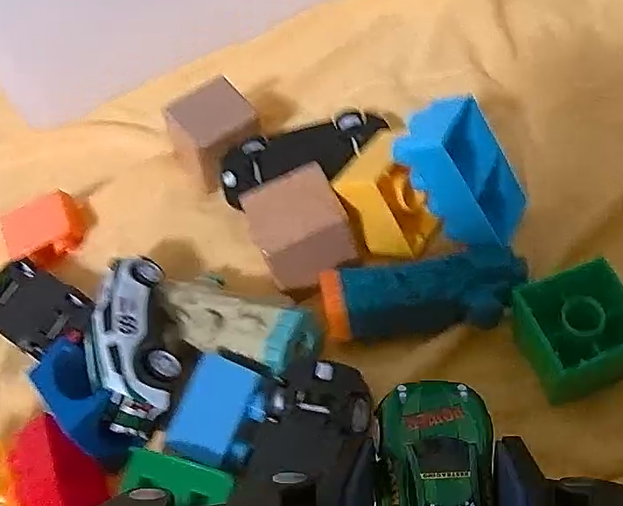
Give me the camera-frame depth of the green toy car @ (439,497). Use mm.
132 mm
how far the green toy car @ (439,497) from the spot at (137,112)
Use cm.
23.4 cm
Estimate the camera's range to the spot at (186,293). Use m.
0.211 m
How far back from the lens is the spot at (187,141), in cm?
24.3 cm
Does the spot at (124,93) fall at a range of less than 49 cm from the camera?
yes
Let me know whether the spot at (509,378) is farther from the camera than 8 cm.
yes
